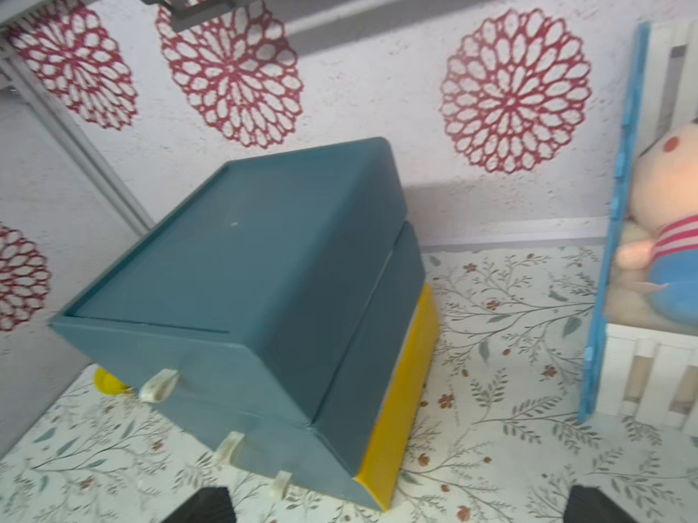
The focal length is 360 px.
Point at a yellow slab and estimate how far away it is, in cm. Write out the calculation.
Location: (382, 462)
Edge pixels: (371, 495), (429, 287)
Apparent size = √((429 − 371)² + (495 − 287)²) = 216 px
Real size ≈ 19.6 cm
Distance from the camera = focal length × real size ÷ apparent size = 360 × 19.6 ÷ 216 = 32.7 cm
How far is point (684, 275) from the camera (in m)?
0.275
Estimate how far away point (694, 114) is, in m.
0.370
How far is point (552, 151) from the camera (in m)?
0.461
